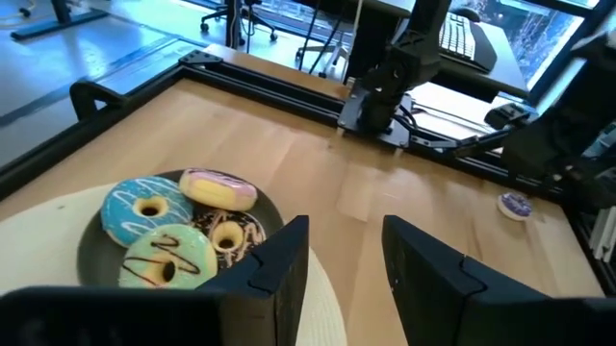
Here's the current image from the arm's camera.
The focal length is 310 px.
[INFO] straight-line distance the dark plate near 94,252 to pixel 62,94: 82.0 inches
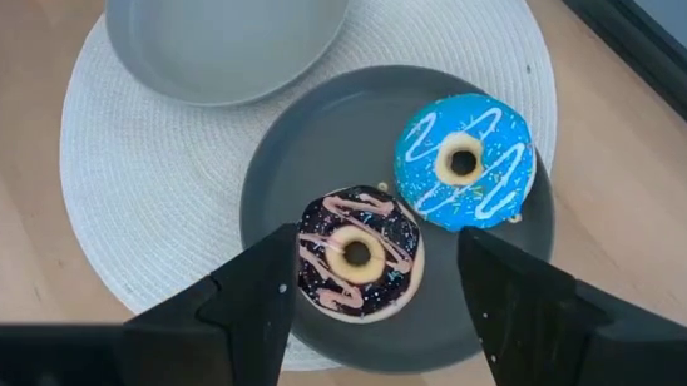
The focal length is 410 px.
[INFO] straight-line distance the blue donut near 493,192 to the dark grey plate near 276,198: 5.3 inches
